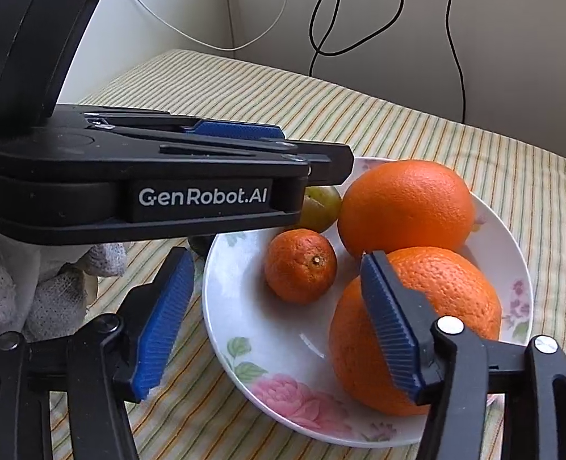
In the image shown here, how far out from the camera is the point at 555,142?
0.369 metres

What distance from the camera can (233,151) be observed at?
0.298 ft

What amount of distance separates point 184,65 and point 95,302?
0.333 m

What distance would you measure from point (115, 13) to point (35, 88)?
16.15 inches

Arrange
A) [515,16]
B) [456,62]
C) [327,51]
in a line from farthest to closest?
1. [327,51]
2. [456,62]
3. [515,16]

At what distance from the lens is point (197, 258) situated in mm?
221

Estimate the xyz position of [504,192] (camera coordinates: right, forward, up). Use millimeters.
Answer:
(182, 245, 23)

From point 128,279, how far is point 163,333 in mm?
138

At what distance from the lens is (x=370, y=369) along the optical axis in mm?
120

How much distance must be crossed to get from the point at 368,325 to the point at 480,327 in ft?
0.140

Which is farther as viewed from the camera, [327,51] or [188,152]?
[327,51]

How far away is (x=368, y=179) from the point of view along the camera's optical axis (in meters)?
0.181

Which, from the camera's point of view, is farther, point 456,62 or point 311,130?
point 456,62

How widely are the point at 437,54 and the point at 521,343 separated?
1.270 feet

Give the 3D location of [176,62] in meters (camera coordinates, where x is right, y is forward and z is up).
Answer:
(-0.142, 0.409, 0.218)

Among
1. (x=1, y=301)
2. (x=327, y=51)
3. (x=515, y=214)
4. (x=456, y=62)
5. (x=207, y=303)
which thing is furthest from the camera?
(x=327, y=51)

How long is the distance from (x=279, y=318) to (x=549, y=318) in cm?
17.4

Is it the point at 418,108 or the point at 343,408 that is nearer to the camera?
the point at 343,408

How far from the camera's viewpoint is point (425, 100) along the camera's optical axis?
1.464 ft

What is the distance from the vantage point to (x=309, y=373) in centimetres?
15.8

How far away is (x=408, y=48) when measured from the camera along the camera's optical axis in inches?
15.71

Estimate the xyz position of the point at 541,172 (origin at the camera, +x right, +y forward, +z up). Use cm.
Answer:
(23.7, 25.3, 4.1)

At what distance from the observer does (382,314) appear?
0.099 m
